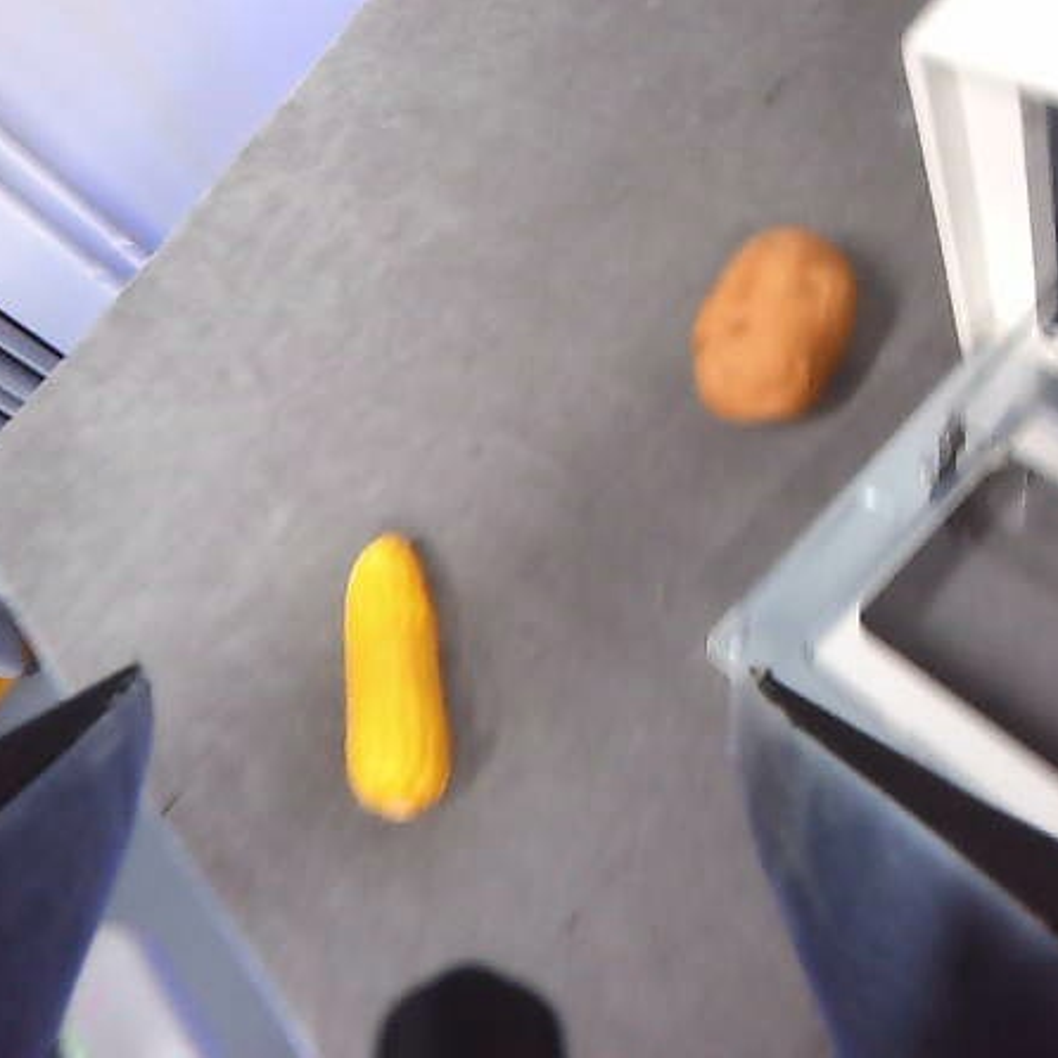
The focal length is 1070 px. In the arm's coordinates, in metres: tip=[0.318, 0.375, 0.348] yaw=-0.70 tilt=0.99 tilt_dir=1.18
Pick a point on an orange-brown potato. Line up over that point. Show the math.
Orange-brown potato: at (774, 323)
Going straight down, the gripper lands at: (830, 992)
Error right in the image ~ 0.030 m (as if seen from straight overhead; perspective puts the point's pixel left of the landing spot)
Error up in the image ~ 0.244 m
Image right, in the arm's axes = (cos(yaw), sin(yaw)) = (cos(-0.70), sin(-0.70)) = (0.765, -0.644)
Image up, in the arm's axes = (-sin(yaw), cos(yaw)) = (0.644, 0.765)
Move = error right * image right + error up * image up = 0.030 * (0.765, -0.644) + 0.244 * (0.644, 0.765) = (0.180, 0.167) m
Target = tip + move = (0.318, 0.375) + (0.180, 0.167) = (0.498, 0.542) m
Length of the move = sqrt(0.180**2 + 0.167**2) = 0.246 m
Lined up before the move (within 0.02 m)? 0.246 >= 0.02, so no
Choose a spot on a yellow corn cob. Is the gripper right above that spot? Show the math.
Yellow corn cob: at (394, 689)
Going straight down, the gripper lands at: (830, 992)
Error right in the image ~ -0.160 m
Error up in the image ~ 0.125 m
Image right, in the arm's axes = (cos(yaw), sin(yaw)) = (cos(-0.70), sin(-0.70)) = (0.765, -0.644)
Image up, in the arm's axes = (-sin(yaw), cos(yaw)) = (0.644, 0.765)
Move = error right * image right + error up * image up = -0.160 * (0.765, -0.644) + 0.125 * (0.644, 0.765) = (-0.042, 0.199) m
Target = tip + move = (0.318, 0.375) + (-0.042, 0.199) = (0.276, 0.574) m
Length of the move = sqrt((-0.042)**2 + 0.199**2) = 0.203 m
Lined up (within 0.02 m)? 0.203 >= 0.02, so no
